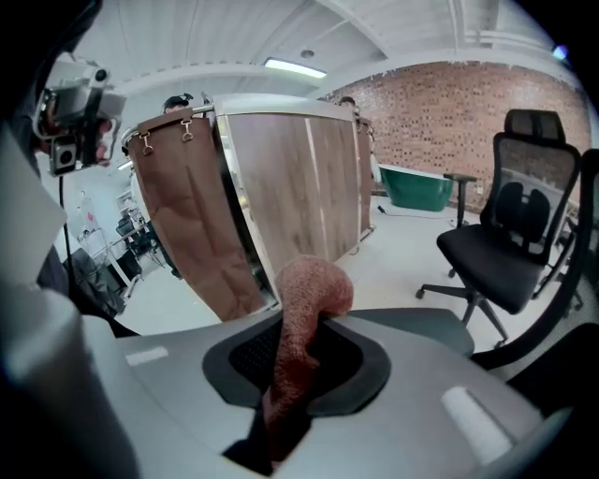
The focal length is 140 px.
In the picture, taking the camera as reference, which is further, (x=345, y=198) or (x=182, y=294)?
(x=182, y=294)

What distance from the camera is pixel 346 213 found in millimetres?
844

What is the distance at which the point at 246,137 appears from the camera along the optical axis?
388 mm

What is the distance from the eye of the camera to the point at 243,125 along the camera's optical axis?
36.7cm

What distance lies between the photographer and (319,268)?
10.7cm

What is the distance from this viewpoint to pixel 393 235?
1389mm

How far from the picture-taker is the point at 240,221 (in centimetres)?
49.6

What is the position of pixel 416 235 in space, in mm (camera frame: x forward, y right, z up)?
(1294, 1264, 61)

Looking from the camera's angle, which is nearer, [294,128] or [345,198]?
[294,128]

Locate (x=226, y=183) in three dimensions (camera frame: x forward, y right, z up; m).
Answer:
(0.433, -0.258, 0.197)

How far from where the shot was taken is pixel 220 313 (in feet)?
1.767

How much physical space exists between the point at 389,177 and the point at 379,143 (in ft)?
3.032

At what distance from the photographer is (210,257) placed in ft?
1.559

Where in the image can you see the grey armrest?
(421, 323)

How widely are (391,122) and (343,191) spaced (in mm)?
2509

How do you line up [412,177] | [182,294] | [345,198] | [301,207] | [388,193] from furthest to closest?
1. [388,193]
2. [412,177]
3. [182,294]
4. [345,198]
5. [301,207]

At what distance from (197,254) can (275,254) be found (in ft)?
1.030

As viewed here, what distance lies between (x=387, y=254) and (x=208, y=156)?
1388 mm
